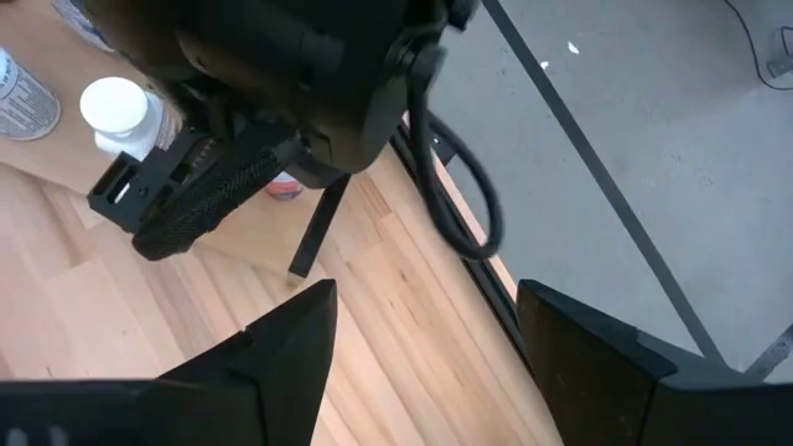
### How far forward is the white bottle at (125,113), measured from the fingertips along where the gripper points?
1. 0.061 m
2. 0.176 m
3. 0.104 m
2

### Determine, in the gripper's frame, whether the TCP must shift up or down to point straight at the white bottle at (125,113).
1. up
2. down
1

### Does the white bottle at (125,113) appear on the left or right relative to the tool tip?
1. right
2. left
2

